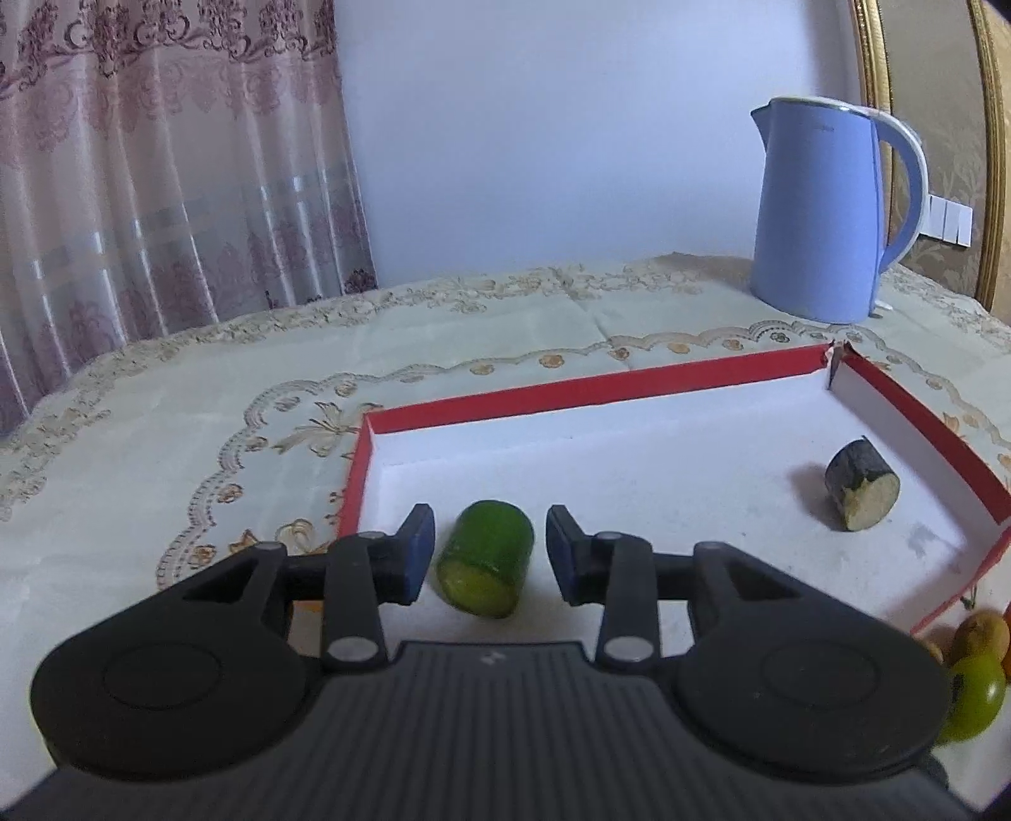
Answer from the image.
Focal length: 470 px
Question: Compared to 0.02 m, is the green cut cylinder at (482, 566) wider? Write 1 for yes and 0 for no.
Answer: 1

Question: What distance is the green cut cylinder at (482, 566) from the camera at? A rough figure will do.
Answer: 0.16 m

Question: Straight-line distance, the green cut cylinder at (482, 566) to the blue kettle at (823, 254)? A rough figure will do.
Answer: 0.44 m

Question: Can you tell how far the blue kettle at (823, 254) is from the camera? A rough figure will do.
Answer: 0.36 m

